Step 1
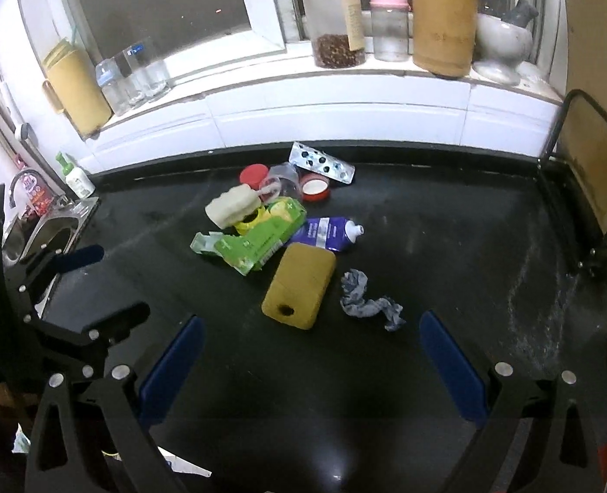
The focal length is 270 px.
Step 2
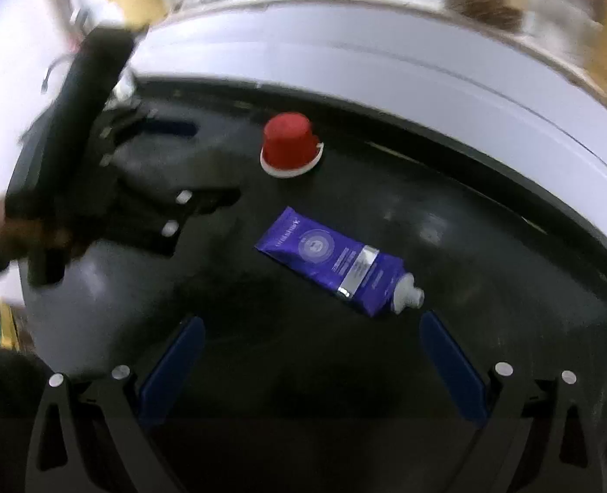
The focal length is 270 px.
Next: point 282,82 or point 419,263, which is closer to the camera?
point 419,263
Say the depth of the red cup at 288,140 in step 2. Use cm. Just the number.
26.5
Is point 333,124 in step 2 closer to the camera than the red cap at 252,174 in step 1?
yes
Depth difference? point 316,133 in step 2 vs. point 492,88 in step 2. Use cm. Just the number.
16.0
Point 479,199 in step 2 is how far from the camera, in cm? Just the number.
25.0
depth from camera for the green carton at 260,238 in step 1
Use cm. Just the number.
34.9
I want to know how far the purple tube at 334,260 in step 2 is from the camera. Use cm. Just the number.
22.5
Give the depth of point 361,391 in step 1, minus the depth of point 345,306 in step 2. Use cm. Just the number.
4.5
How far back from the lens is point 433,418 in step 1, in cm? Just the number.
22.6
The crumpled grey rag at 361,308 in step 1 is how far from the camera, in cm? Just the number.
28.6
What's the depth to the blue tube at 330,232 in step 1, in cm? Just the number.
37.3
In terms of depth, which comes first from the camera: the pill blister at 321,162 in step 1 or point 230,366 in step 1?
point 230,366 in step 1
